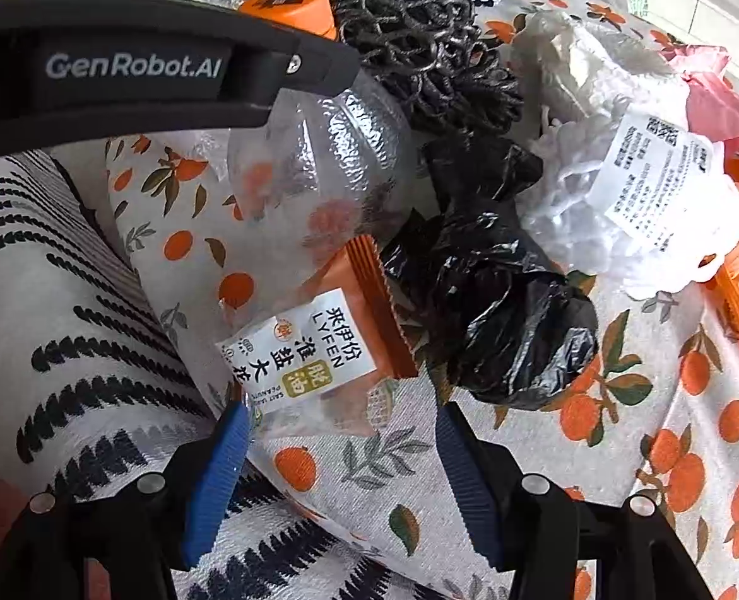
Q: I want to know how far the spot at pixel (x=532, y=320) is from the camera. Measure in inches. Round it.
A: Roughly 5 inches from the viewpoint.
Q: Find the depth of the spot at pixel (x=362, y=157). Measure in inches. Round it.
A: 5 inches from the camera.
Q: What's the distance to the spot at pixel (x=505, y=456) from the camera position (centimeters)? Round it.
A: About 9 centimeters from the camera.
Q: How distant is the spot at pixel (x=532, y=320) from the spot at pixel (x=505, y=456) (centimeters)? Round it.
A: My estimate is 5 centimeters.
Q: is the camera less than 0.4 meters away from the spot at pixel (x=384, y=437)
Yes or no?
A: Yes.
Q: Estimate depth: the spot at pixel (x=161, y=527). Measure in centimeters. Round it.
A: 6 centimeters from the camera.
